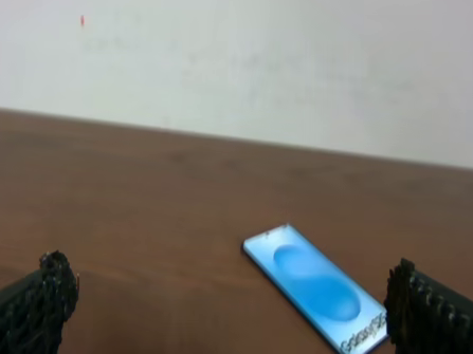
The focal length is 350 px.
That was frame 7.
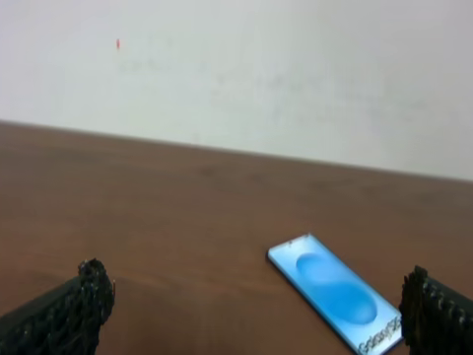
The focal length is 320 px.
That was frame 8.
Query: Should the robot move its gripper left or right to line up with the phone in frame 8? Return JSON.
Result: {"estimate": "right"}
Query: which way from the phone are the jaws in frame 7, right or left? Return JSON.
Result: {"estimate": "left"}
